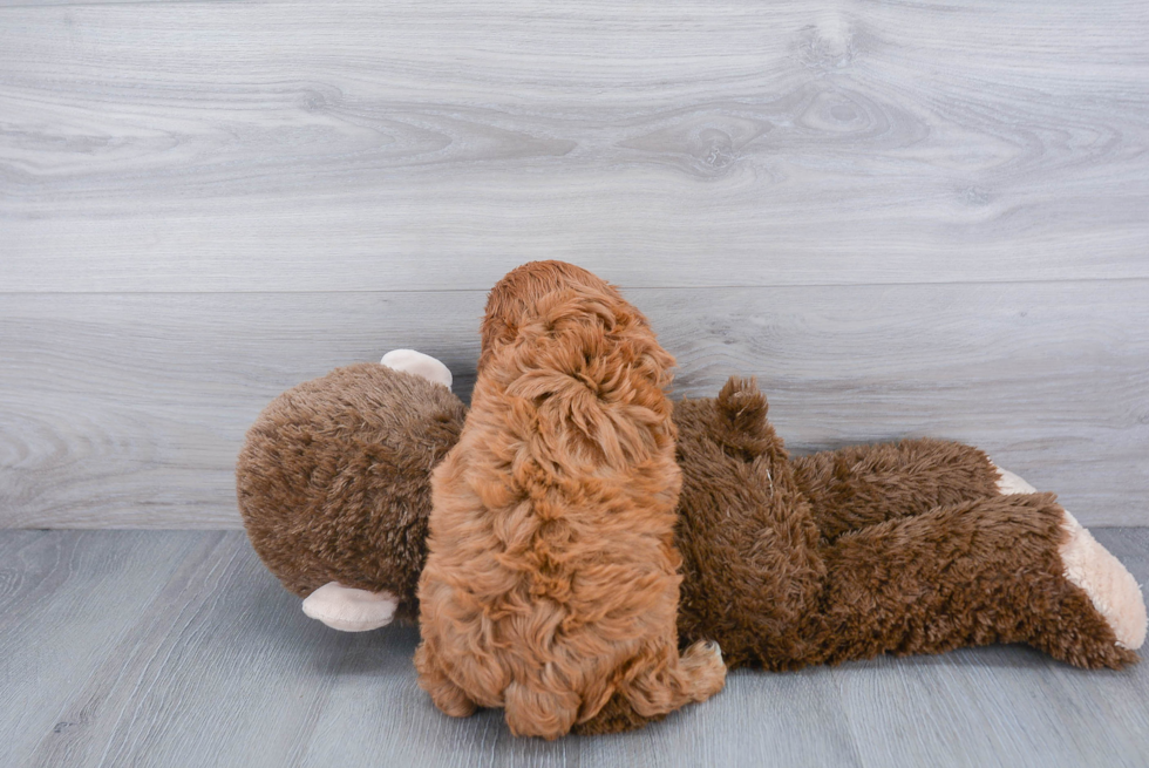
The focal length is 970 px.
Compute the norm of the vector from the plush monkey toy at pixel column 729, row 532 to the puppy at pixel column 559, row 518.

Looks like 14.0 cm.

What's the camera's distance to the plush monkey toy?

I'd say 64.8 cm.

How much is the distance from the point at column 648, row 178 to the point at column 1106, row 8?

~34.5 cm

